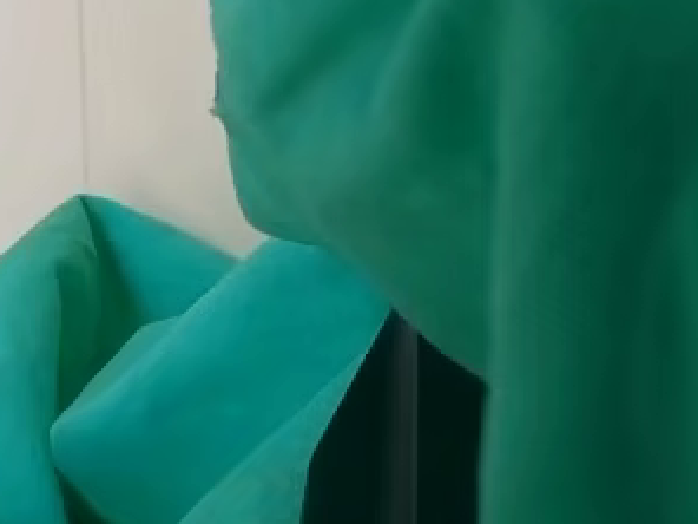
The camera is separated from the spot at pixel 390,253 by 7 cm.
The spot at pixel 593,489 and the spot at pixel 390,253 are 2 cm apart.
The depth of the spot at pixel 439,267 is 7 cm.
The range from the camera to the spot at pixel 557,508 is 6 cm.
Seen from the camera, the spot at pixel 413,319 lies at a depth of 7 cm.
Between the spot at pixel 442,310 and the spot at pixel 95,298, the greater distance from the camera belongs to the spot at pixel 95,298.
Between the spot at pixel 439,267 and the spot at pixel 95,298, the distance is 16 cm.
